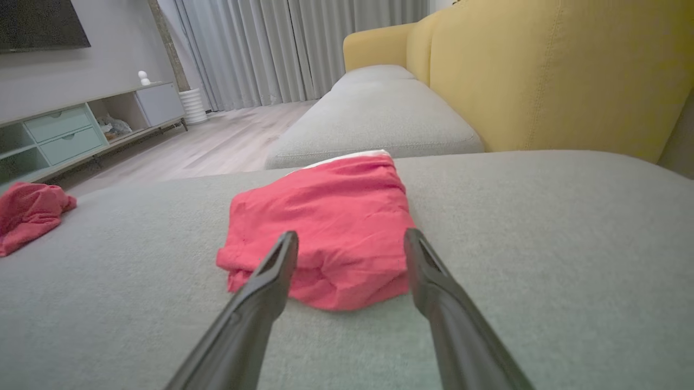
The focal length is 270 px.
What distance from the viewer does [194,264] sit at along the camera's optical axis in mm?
267

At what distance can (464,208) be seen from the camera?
0.290m

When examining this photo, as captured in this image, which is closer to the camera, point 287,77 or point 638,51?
point 638,51

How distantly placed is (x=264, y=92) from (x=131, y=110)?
163.3cm

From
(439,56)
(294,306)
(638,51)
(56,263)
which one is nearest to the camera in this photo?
(294,306)

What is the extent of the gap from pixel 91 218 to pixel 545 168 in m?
0.666

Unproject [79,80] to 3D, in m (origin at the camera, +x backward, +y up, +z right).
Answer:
(-2.048, 1.100, -2.164)

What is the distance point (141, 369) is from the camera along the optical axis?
0.187 metres

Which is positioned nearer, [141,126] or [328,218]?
[328,218]

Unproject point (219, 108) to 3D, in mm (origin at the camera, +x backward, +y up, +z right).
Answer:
(-3652, 1490, -1759)

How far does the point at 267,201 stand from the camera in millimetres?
250

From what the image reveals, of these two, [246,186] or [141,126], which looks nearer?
[246,186]

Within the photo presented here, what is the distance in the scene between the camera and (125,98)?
7.271 ft

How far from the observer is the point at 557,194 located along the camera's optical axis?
12.03 inches

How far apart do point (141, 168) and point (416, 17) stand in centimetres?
314.3

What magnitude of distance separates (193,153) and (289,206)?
2.172 m

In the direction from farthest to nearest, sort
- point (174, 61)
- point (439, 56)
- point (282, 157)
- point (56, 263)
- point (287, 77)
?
point (287, 77), point (174, 61), point (439, 56), point (282, 157), point (56, 263)

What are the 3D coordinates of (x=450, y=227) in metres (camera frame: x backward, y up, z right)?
(-0.265, -0.011, 0.102)

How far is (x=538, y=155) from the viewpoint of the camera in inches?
16.39

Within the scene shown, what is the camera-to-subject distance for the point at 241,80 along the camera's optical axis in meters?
3.451

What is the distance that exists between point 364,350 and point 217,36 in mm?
4132

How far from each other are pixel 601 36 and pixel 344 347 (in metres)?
0.620

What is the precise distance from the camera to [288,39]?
3.178m
